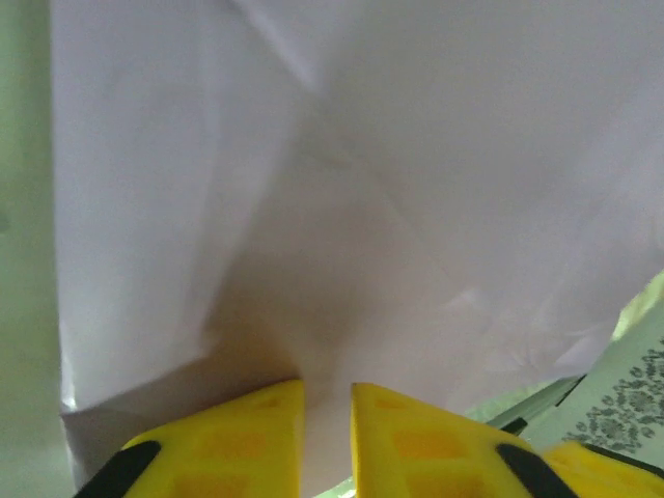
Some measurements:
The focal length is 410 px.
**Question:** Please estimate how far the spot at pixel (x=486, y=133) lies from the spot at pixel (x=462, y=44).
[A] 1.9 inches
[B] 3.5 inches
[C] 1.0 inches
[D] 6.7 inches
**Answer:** C

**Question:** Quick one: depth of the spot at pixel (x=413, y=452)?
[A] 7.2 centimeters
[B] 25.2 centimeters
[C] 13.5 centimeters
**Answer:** A

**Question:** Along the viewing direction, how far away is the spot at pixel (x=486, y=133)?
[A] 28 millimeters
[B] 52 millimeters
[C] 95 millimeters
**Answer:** C

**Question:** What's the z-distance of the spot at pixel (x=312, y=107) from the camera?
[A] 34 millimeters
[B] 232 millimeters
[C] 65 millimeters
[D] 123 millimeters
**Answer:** C

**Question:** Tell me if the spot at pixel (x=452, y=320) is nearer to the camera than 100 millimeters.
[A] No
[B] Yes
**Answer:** A

